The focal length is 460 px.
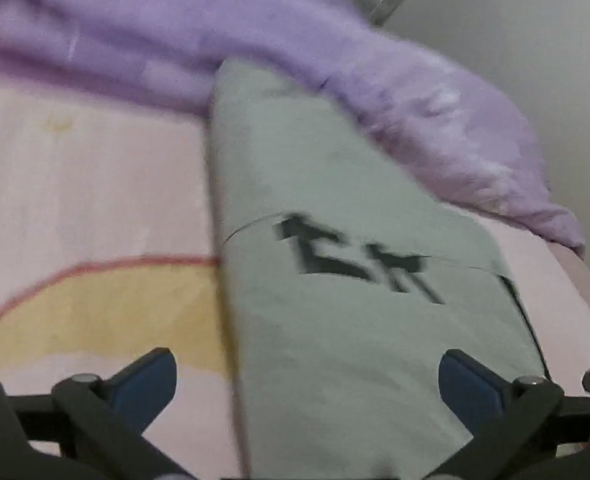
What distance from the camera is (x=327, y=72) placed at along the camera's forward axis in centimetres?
50.1

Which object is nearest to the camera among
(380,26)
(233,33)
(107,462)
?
(107,462)

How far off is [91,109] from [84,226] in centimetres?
12.7

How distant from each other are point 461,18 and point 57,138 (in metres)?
2.025

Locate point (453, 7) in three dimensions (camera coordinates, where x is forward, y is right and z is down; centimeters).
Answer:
(187.8, 73.3, -109.5)

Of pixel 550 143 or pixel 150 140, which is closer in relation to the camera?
pixel 150 140

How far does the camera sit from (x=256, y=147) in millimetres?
321

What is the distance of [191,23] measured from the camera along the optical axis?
0.451 meters

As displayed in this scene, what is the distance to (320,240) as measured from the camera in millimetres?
274

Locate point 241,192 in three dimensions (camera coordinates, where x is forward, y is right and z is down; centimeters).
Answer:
(29.2, -3.4, -3.0)

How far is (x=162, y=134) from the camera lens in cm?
35.3

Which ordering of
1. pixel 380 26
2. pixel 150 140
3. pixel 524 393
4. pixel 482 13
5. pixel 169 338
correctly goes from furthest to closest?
1. pixel 380 26
2. pixel 482 13
3. pixel 150 140
4. pixel 169 338
5. pixel 524 393

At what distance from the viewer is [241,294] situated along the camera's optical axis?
0.792 feet

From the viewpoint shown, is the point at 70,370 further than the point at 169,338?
No

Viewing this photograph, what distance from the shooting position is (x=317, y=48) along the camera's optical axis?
0.573 meters

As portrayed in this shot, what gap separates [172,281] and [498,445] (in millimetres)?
216

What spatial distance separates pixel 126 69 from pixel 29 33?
0.334 ft

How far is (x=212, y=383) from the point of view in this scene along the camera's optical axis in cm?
21.8

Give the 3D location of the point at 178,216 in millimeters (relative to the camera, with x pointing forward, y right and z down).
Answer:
(298, -77, -16)

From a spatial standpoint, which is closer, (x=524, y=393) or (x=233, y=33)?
(x=524, y=393)

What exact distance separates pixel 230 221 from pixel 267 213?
0.024 meters

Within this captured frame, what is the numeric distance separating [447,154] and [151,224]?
0.416 meters

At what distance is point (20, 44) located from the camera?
32.5 cm
